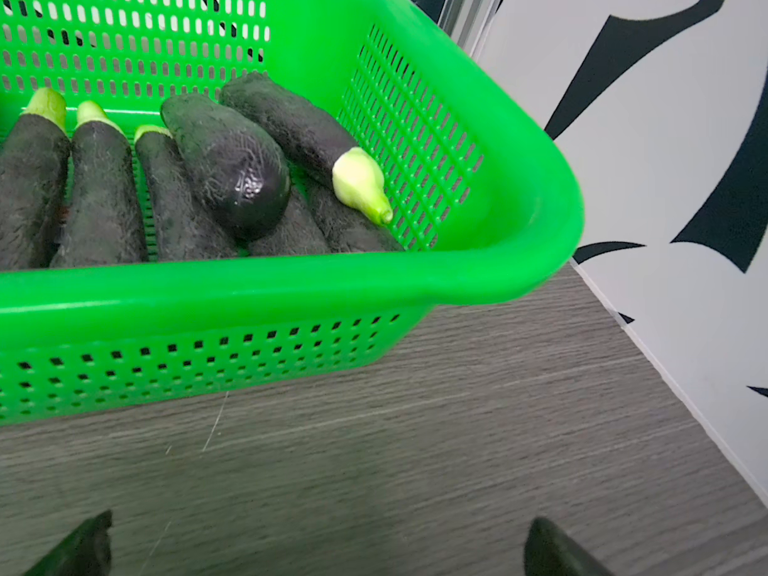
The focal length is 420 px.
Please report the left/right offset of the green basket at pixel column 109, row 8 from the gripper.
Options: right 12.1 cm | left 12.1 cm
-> left 12.1 cm
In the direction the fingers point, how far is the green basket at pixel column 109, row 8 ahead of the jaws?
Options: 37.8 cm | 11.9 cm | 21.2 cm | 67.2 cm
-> 21.2 cm
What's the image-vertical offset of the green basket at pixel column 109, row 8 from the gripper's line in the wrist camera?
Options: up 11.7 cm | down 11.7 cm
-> up 11.7 cm
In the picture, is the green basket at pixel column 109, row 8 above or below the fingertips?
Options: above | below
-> above
